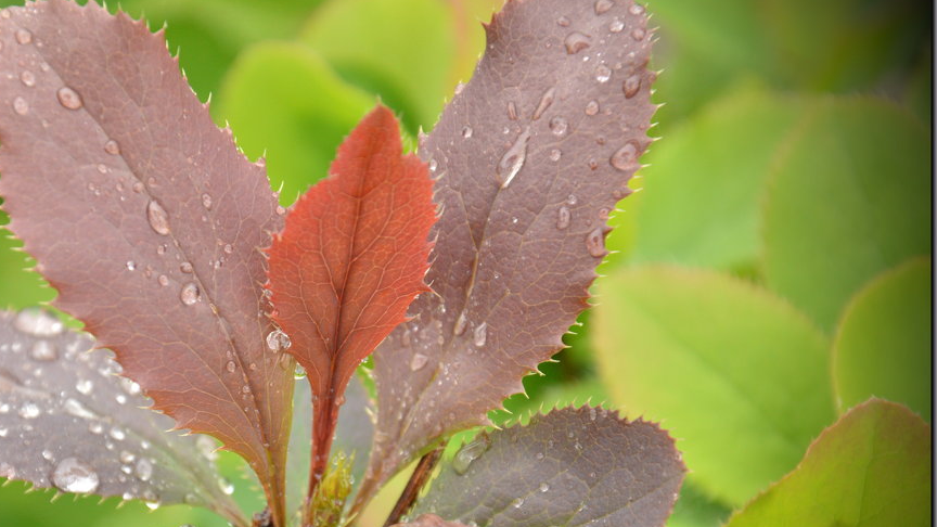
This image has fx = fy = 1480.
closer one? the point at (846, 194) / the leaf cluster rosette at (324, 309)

leaf cluster rosette at (324, 309)

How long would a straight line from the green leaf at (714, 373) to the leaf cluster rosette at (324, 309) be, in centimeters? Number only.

4.3

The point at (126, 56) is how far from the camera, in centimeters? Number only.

8.8

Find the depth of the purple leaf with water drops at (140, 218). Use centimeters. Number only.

8.8

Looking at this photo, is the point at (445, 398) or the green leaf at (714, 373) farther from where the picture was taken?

green leaf at (714, 373)

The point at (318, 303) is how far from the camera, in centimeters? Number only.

8.7

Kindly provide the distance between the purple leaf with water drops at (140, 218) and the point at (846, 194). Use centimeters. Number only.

6.5

